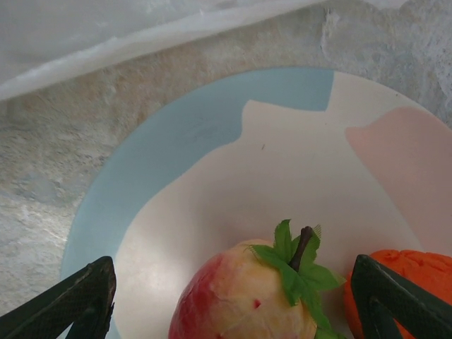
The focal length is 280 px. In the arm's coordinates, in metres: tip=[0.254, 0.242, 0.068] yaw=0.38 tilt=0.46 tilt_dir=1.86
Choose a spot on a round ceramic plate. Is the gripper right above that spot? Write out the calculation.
Round ceramic plate: at (212, 169)
Where the gripper would land: (233, 263)
Gap right in the picture ≈ -0.010 m
Gap up in the picture ≈ 0.035 m
Picture right, in the arm's axes = (cos(yaw), sin(yaw)) = (cos(0.38), sin(0.38)) = (0.929, 0.371)
Picture up, in the arm's axes = (-sin(yaw), cos(yaw)) = (-0.371, 0.929)
Move = gap right × picture right + gap up × picture up = -0.010 × (0.929, 0.371) + 0.035 × (-0.371, 0.929) = (-0.022, 0.029) m
Goal = tip + move = (0.254, 0.242) + (-0.022, 0.029) = (0.232, 0.271) m
Length of the move = √((-0.022)² + 0.029²) = 0.036 m
Lined up (within 0.02 m)? 0.036 ≥ 0.02, so no
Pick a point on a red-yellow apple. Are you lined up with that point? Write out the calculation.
Red-yellow apple: at (247, 300)
Where the gripper would land: (233, 263)
Gap right in the picture ≈ 0.004 m
Gap up in the picture ≈ -0.010 m
Picture right, in the arm's axes = (cos(yaw), sin(yaw)) = (cos(0.38), sin(0.38)) = (0.929, 0.371)
Picture up, in the arm's axes = (-sin(yaw), cos(yaw)) = (-0.371, 0.929)
Move = gap right × picture right + gap up × picture up = 0.004 × (0.929, 0.371) + (-0.010) × (-0.371, 0.929) = (0.007, -0.008) m
Goal = tip + move = (0.254, 0.242) + (0.007, -0.008) = (0.261, 0.234) m
Length of the move = √(0.007² + (-0.008)²) = 0.011 m
Lined up (within 0.02 m)? 0.011 < 0.02, so yes
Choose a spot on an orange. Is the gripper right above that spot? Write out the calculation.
Orange: at (424, 263)
Where the gripper would land: (233, 263)
Gap right in the picture ≈ 0.084 m
Gap up in the picture ≈ -0.007 m
Picture right, in the arm's axes = (cos(yaw), sin(yaw)) = (cos(0.38), sin(0.38)) = (0.929, 0.371)
Picture up, in the arm's axes = (-sin(yaw), cos(yaw)) = (-0.371, 0.929)
Move = gap right × picture right + gap up × picture up = 0.084 × (0.929, 0.371) + (-0.007) × (-0.371, 0.929) = (0.081, 0.025) m
Goal = tip + move = (0.254, 0.242) + (0.081, 0.025) = (0.335, 0.267) m
Length of the move = √(0.081² + 0.025²) = 0.085 m
Lined up (within 0.02 m)? 0.085 ≥ 0.02, so no
